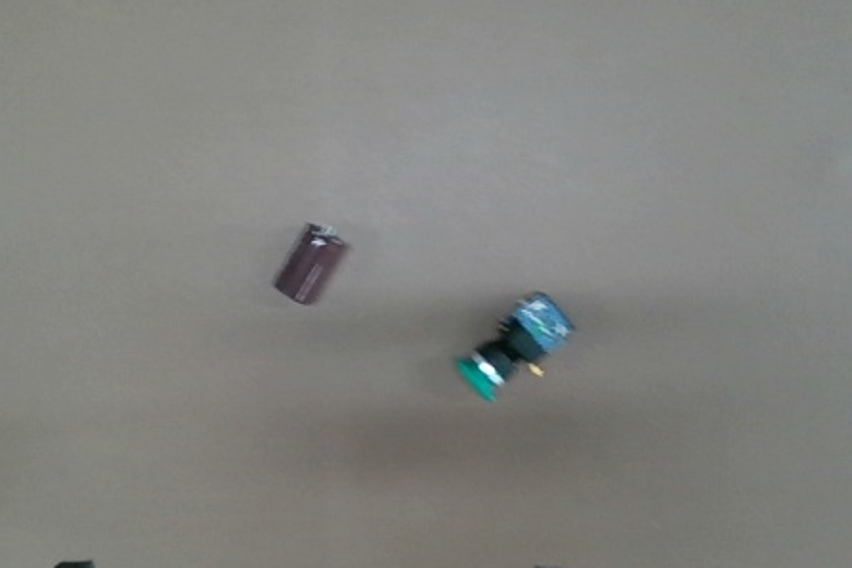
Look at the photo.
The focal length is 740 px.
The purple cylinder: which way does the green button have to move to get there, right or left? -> Left
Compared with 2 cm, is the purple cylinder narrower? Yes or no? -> No
